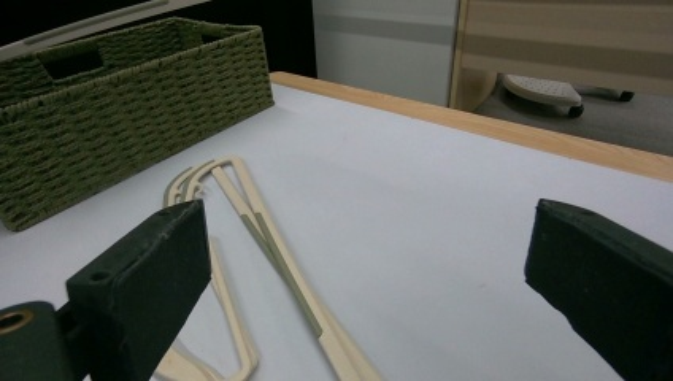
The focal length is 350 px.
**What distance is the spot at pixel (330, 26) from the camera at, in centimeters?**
Depth: 168.0 cm.

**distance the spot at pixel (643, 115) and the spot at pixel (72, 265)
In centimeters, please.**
About 215.3 cm apart.

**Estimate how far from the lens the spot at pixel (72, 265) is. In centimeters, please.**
Around 31.9 cm.

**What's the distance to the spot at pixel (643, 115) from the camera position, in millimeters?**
Estimated at 1597 mm.

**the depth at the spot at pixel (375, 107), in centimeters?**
Roughly 57.0 cm.

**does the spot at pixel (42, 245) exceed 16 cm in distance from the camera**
yes

